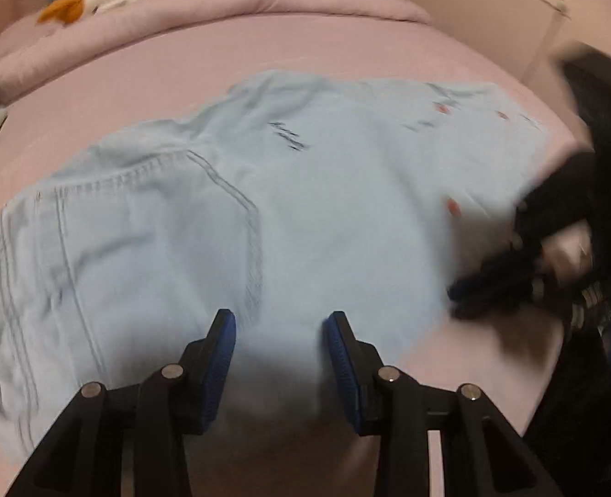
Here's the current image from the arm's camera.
Quick one: depth of the pink quilt located at (193, 18)? Roughly is fine.

0.34 metres

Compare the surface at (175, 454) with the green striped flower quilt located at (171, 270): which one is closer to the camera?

The camera can't see the green striped flower quilt from here.

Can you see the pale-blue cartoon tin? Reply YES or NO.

NO

